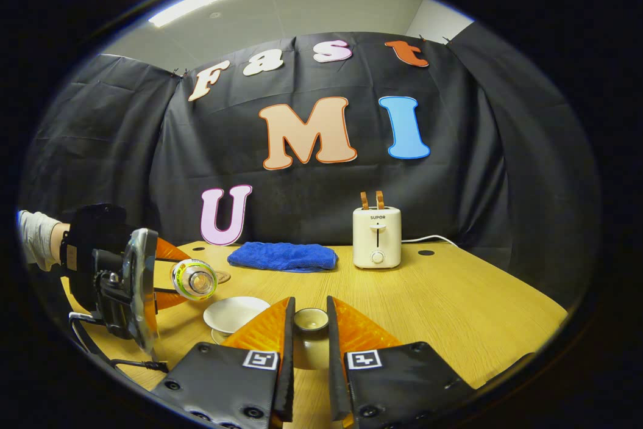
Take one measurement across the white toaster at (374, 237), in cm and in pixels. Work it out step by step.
True size ≈ 12.7 cm
Edges: (352, 237), (401, 237)
Size in pixels = 401 - 352 = 49 px
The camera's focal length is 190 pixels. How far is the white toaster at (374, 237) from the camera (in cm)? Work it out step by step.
Distance from the camera = focal length · true size / size in pixels = 190 · 12.7 / 49 = 49.2 cm
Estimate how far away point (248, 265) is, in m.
0.557
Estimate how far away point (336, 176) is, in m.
0.767
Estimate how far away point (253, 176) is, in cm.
87.8
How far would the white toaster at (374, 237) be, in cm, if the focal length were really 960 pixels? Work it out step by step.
Distance from the camera = focal length · true size / size in pixels = 960 · 12.7 / 49 = 248.8 cm
